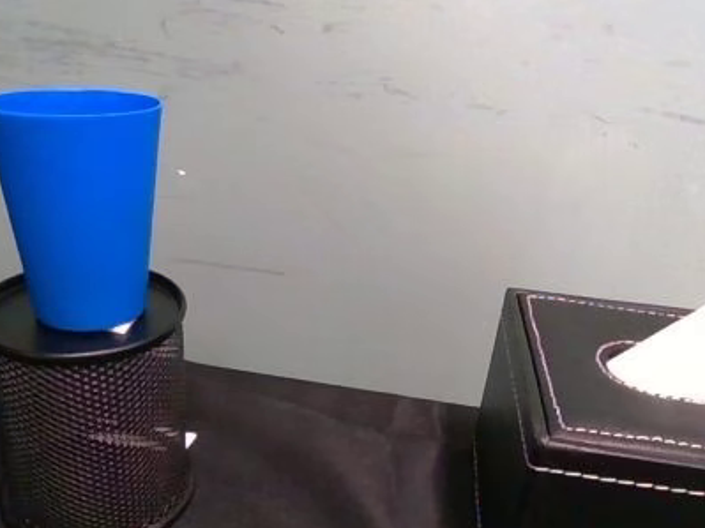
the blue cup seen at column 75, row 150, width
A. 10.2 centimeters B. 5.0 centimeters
B.
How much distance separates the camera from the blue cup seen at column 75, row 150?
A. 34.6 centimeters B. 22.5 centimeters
B.
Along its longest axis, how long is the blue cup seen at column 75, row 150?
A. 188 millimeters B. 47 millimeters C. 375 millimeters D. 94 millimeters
D.
